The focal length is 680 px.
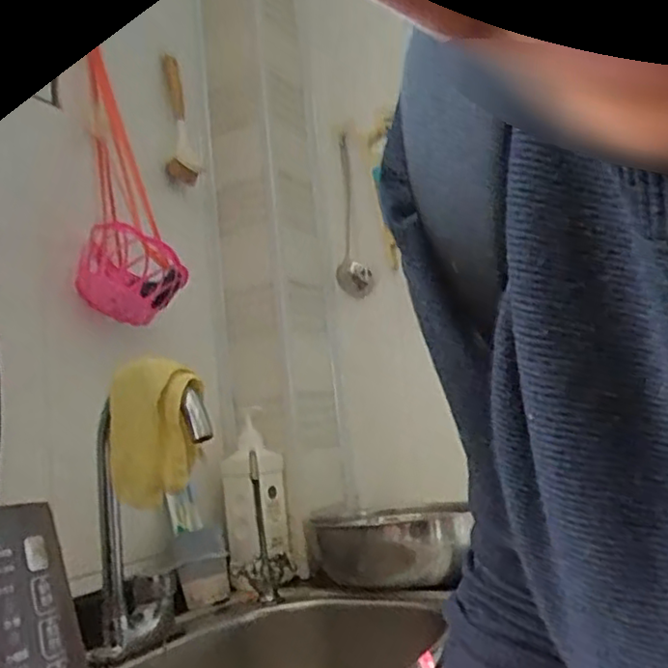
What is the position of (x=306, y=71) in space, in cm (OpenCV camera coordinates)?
(-5.9, -56.4, 145.9)

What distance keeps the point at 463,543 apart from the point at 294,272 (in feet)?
1.911

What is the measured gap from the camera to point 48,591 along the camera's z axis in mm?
412

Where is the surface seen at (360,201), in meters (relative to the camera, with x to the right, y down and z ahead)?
(0.053, -0.265, 1.354)

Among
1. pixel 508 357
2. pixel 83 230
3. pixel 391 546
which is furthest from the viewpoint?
pixel 83 230

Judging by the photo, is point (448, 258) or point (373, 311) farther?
point (373, 311)

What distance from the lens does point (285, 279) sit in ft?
4.158

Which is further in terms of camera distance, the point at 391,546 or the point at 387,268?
the point at 387,268

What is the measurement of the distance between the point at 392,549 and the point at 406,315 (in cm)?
49.8

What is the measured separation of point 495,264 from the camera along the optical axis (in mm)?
241

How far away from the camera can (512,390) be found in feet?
0.772

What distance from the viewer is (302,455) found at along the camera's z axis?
1217 mm

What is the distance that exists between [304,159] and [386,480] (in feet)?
2.196

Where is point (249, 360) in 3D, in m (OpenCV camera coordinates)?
(-0.168, 0.053, 1.349)

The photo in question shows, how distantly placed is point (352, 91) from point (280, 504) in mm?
836

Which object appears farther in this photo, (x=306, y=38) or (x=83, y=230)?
(x=306, y=38)

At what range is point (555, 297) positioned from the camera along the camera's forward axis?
0.664 feet

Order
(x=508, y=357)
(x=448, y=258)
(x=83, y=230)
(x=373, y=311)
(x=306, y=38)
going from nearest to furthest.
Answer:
(x=508, y=357) < (x=448, y=258) < (x=83, y=230) < (x=373, y=311) < (x=306, y=38)

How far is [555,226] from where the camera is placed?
0.666ft

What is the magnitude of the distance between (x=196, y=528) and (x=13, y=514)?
67.6 cm

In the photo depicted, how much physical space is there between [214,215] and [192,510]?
23.99 inches

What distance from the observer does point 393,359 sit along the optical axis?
133.6 cm

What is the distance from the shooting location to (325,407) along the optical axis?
50.22 inches
